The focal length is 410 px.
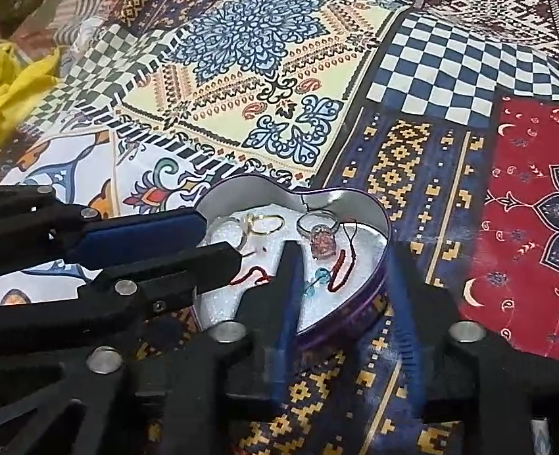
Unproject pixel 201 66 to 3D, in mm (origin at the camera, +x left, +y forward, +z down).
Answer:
(64, 298, -123)

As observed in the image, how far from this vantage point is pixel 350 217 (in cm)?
18.5

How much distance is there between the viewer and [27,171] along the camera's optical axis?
0.250 metres

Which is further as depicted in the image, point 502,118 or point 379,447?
point 502,118

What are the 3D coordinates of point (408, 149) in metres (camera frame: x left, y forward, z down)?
(-0.074, 0.225, -0.045)

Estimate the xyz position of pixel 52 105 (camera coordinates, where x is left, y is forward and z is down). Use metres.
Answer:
(0.271, 0.410, -0.127)

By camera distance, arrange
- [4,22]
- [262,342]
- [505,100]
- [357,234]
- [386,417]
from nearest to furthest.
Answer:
[262,342]
[386,417]
[357,234]
[505,100]
[4,22]

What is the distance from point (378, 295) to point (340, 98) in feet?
0.464

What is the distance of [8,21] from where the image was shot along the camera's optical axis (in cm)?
131.4

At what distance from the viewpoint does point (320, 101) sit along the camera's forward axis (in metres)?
0.254

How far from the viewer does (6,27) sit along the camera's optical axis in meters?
1.338

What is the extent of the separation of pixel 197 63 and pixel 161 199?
12.3 centimetres

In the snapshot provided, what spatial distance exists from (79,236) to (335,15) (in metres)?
0.259

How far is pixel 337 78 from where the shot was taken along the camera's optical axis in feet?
0.848

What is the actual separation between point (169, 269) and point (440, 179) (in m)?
0.152

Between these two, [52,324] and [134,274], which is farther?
[134,274]

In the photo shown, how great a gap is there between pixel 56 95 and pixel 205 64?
0.824 ft

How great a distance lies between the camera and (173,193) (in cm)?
25.0

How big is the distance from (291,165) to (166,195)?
0.268 ft

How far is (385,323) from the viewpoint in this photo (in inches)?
7.04

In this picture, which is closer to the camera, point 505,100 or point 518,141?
point 518,141

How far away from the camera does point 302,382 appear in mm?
172

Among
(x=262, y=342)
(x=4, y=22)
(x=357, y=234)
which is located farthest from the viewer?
(x=4, y=22)
